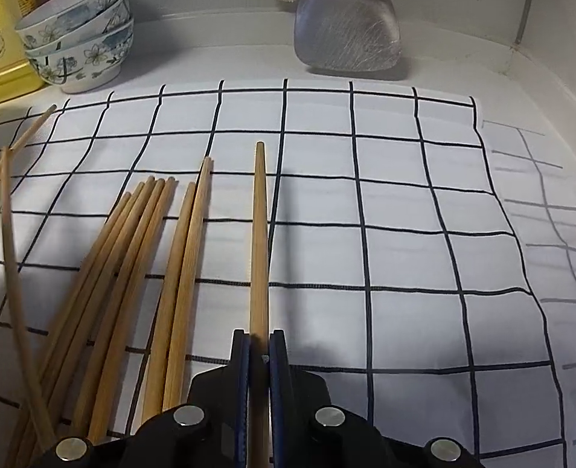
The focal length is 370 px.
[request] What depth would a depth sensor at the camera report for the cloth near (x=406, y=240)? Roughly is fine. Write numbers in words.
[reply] Nineteen centimetres.
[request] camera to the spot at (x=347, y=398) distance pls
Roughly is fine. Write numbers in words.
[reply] Fourteen centimetres.
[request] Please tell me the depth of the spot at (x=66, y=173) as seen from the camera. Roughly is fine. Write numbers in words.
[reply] Twenty-three centimetres.
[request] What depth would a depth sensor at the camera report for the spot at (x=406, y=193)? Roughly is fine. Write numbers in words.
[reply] Twenty-one centimetres.
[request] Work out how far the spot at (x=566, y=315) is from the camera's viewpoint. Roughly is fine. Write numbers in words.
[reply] Sixteen centimetres.
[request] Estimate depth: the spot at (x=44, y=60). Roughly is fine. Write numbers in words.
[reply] Twenty-six centimetres.
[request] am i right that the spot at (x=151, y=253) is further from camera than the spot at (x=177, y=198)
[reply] No.
